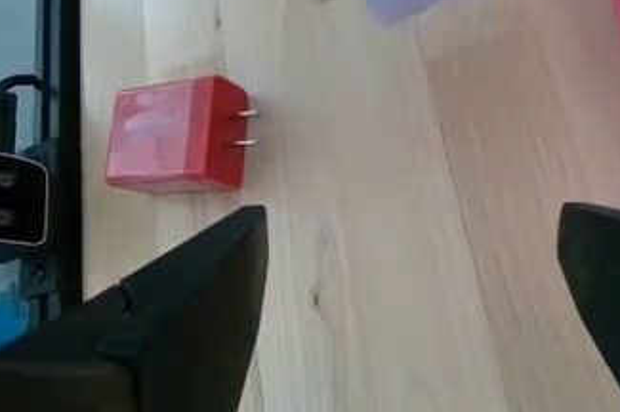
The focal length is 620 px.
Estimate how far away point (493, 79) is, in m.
0.24
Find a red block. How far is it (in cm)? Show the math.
Pixel: (178, 119)
Endpoints: (111, 134), (245, 134)
Apparent span = 245 - 111 = 134 px
Real span ≈ 6.1 cm
Depth = focal length * real span / apparent span = 620 * 6.1 / 134 = 28.2 cm
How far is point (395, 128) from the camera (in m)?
0.25
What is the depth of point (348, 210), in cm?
25.2
